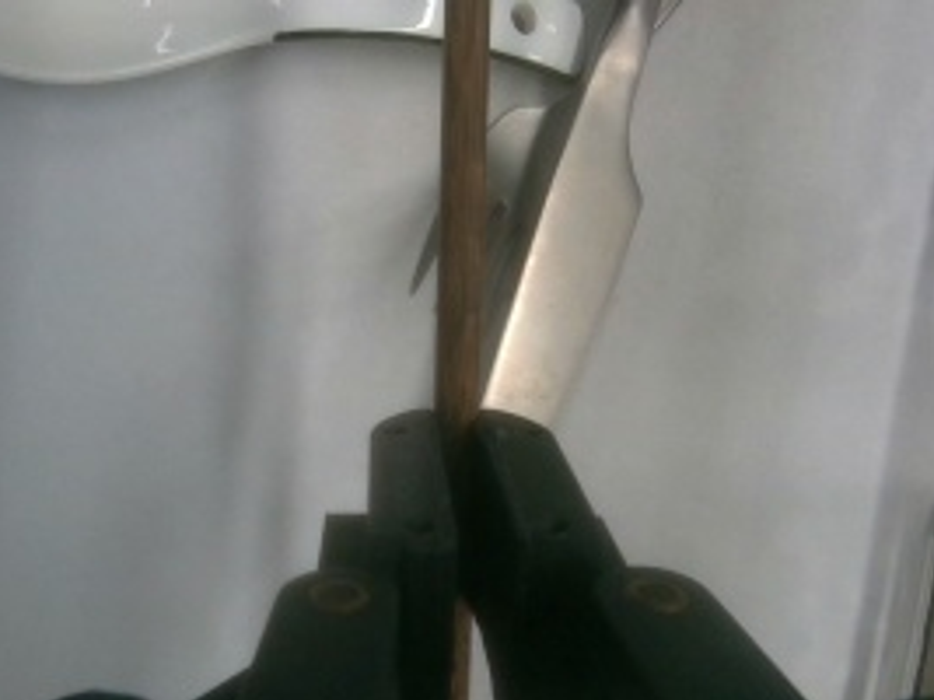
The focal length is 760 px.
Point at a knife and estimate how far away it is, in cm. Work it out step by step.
Location: (575, 246)
Edge pixels: (548, 198), (634, 227)
Size in pixels = sqrt((634 - 548)**2 + (227 - 198)**2) = 91 px
True size ~ 1.9 cm
Depth = focal length * true size / size in pixels = 760 * 1.9 / 91 = 15.9 cm
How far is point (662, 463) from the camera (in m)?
0.184
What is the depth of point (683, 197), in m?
0.177
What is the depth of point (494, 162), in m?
0.161
